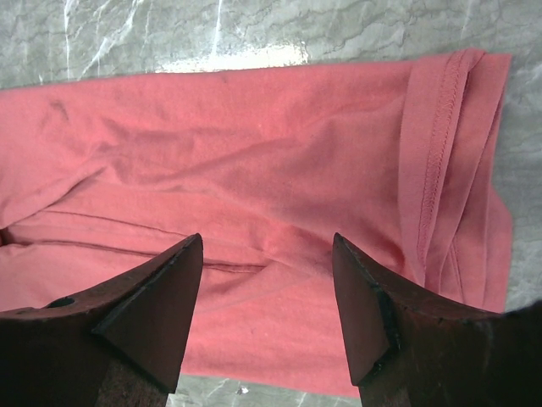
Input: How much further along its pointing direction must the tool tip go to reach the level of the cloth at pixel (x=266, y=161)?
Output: 0.068 meters.
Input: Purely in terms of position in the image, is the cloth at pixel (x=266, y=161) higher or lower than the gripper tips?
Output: Higher.
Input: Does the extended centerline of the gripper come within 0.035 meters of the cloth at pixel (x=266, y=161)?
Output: Yes.
